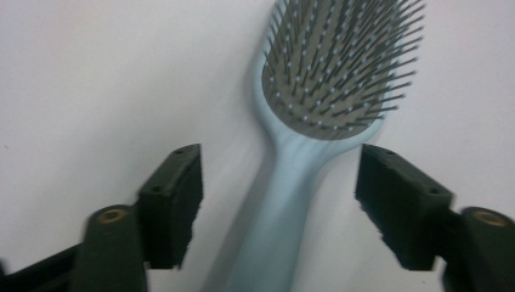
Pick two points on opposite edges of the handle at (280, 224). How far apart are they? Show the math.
Physical size ≈ 1.7 cm
Opposite edges: (256, 217), (303, 231)
Size in pixels = √((303 − 256)² + (231 − 217)²) = 49 px
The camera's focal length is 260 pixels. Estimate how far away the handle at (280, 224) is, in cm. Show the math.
Depth = focal length × physical size ÷ size in pixels = 260 × 1.7 ÷ 49 = 9.0 cm
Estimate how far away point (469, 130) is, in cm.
15.0
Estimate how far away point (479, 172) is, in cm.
14.4
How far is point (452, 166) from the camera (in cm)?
14.4
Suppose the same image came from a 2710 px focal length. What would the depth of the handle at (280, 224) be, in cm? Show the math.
Depth = focal length × physical size ÷ size in pixels = 2710 × 1.7 ÷ 49 = 94.0 cm
